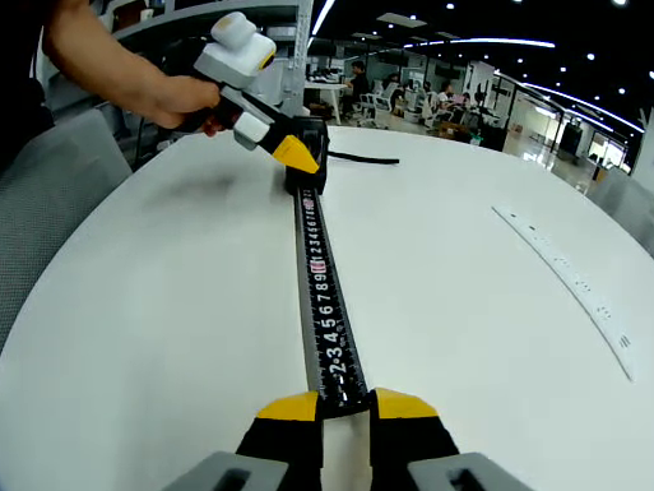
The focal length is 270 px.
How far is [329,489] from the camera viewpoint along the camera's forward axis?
86 mm

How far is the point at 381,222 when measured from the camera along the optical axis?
274mm

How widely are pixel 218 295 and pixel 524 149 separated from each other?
5.87 m

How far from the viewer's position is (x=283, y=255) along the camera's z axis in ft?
0.73

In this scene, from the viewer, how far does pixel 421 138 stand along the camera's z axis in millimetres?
656

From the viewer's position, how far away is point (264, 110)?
0.972 feet

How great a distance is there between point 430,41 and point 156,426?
7001mm

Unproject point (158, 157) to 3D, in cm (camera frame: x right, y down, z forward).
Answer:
(-34.9, -18.5, 45.7)

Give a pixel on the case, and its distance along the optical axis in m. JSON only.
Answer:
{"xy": [311, 181], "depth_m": 0.294}

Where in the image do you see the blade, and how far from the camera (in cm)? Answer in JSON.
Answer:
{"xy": [316, 283], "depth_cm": 17.8}

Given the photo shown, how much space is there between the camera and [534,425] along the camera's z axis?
0.10 meters

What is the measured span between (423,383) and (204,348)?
0.439 ft

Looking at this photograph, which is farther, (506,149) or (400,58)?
(400,58)

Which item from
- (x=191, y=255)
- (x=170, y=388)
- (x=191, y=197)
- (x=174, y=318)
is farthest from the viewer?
(x=191, y=197)

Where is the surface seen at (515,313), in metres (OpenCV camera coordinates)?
(0.155, 0.054, 0.177)

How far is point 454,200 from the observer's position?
1.115 feet

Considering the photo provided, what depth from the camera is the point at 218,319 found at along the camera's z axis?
16.5 centimetres

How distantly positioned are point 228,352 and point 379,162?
0.37m

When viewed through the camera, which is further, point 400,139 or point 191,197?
point 400,139
